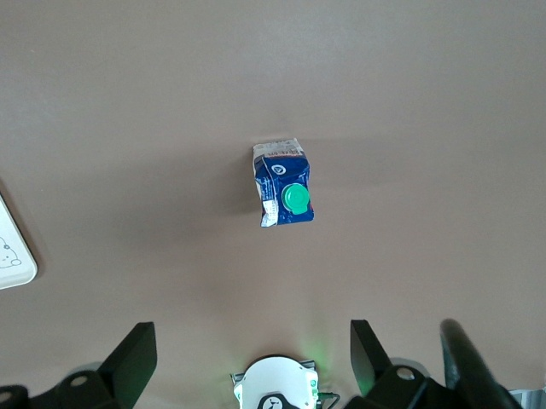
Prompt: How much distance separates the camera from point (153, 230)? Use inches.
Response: about 24.0 in

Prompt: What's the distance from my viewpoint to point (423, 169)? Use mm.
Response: about 596 mm

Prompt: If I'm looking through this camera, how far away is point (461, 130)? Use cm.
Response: about 57.7 cm

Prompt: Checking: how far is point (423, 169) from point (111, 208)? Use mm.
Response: about 568 mm

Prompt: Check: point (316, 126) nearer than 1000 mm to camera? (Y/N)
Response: Y

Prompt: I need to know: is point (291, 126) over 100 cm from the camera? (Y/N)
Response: N

